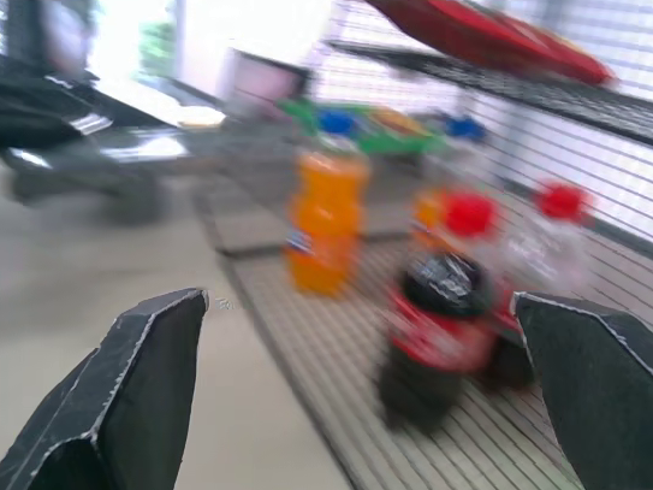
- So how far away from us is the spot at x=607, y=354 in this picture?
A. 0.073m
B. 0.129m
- A
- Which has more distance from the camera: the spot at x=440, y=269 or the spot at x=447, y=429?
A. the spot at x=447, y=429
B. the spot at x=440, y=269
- A
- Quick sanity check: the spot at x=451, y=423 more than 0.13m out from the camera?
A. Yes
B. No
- A
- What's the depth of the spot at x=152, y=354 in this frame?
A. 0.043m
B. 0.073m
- B
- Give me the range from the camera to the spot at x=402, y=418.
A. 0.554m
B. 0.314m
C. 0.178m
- B
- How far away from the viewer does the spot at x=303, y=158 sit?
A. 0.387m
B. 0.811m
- A
